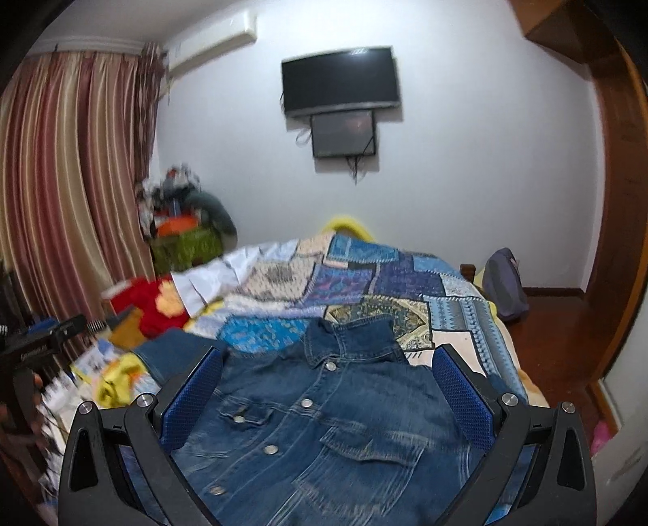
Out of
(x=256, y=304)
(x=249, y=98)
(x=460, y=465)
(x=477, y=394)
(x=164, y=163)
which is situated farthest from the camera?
(x=164, y=163)

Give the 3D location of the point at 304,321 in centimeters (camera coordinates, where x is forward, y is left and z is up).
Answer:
(56.9, 5.0, -11.3)

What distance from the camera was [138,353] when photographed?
1.401ft

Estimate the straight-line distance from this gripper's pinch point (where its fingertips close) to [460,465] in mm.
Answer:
257

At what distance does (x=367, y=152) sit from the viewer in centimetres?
136.5

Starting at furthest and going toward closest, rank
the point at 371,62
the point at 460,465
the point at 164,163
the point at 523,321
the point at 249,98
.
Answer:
the point at 164,163
the point at 249,98
the point at 523,321
the point at 371,62
the point at 460,465

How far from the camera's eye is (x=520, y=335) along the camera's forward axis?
3.726 ft

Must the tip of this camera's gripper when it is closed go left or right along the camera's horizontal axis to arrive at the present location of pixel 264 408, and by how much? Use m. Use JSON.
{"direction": "left", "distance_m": 0.104}

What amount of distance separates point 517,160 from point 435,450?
1747mm

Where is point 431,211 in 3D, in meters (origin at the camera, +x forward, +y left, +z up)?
(1.474, -0.683, 0.400)

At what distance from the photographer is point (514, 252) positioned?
140.0 centimetres

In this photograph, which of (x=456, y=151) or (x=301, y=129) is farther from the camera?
(x=301, y=129)

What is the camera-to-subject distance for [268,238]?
1842mm

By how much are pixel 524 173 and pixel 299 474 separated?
1.89 m

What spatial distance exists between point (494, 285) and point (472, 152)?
861mm

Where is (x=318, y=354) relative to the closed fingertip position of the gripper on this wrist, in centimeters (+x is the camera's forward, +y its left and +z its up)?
(32.9, 1.7, -11.8)

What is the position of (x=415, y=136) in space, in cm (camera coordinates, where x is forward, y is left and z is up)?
(130.5, -55.2, 85.1)

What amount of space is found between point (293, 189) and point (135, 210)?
1.29m

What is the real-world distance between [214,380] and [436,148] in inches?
64.36

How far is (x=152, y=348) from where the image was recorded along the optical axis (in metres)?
0.45

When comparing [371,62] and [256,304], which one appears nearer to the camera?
[256,304]

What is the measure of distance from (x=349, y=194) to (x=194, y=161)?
4.365 ft

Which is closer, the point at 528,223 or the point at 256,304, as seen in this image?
the point at 256,304

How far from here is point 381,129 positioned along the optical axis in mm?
1342

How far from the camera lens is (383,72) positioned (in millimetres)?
1125

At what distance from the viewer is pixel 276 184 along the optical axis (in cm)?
165.7

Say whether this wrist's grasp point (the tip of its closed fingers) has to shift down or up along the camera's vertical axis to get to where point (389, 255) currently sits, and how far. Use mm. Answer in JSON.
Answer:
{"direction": "up", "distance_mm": 98}
